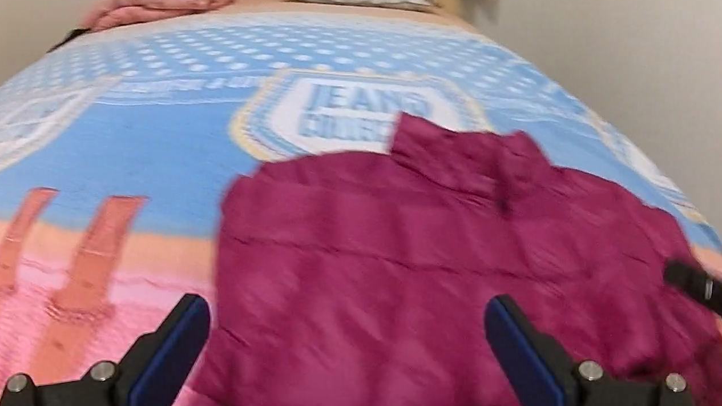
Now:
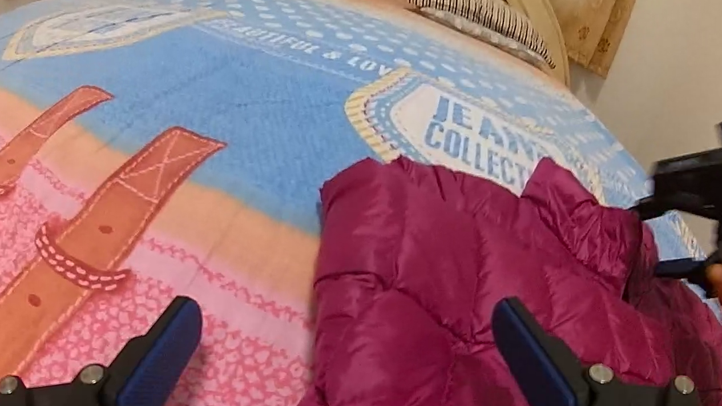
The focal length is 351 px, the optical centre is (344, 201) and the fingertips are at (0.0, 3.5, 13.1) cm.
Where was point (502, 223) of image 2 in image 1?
[358, 182]
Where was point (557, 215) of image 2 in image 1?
[415, 156]
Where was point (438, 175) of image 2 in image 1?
[299, 165]
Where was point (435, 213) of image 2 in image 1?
[293, 197]
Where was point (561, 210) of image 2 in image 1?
[419, 151]
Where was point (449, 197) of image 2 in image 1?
[307, 179]
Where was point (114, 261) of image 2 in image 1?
[100, 302]
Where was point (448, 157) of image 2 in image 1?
[323, 141]
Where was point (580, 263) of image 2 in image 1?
[443, 189]
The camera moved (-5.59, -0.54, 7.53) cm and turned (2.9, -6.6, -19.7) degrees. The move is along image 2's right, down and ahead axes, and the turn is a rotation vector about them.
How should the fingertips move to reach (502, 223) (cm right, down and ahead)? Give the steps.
Same point in image 1: (358, 182)
Lens distortion: too large to triangulate
Depth by eye: about 20.4 cm
Right of the camera: about 9.9 cm
Down from the camera: about 1.4 cm
From the fingertips = (right, down, depth) - fingertips = (9.9, 1.4, 20.4) - (0.0, 3.5, 13.1) = (9.9, -2.1, 7.3) cm
Between the fingers? no
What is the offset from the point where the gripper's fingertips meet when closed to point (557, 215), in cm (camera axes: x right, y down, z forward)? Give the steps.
Same point in image 1: (415, 156)
Lens distortion: too large to triangulate
Depth by eye: about 23.8 cm
Right of the camera: about 16.7 cm
Down from the camera: about 1.1 cm
From the fingertips = (right, down, depth) - fingertips = (16.7, 1.1, 23.8) - (0.0, 3.5, 13.1) = (16.7, -2.4, 10.7) cm
Between the fingers? no
